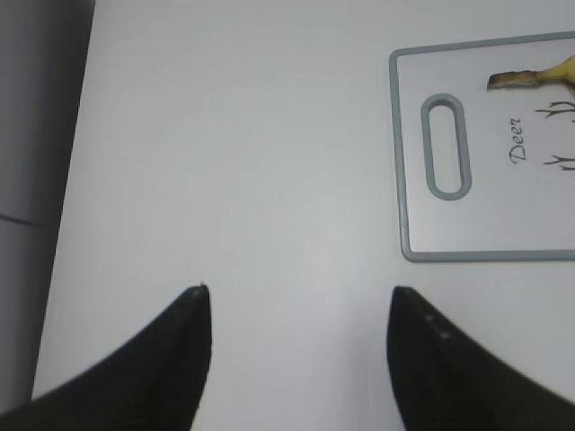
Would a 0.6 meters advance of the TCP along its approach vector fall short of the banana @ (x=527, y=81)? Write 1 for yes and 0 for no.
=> 0
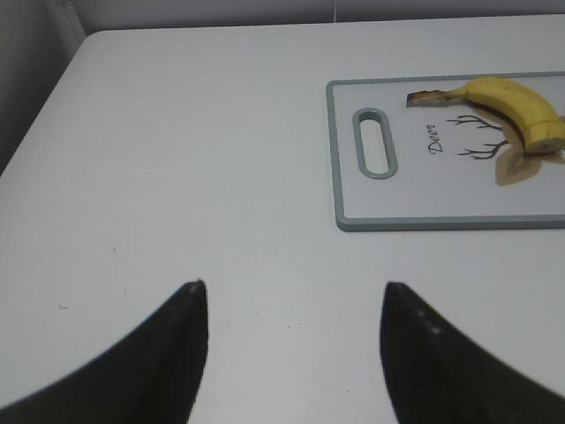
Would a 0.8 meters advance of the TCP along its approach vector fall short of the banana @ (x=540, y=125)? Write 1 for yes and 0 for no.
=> 0
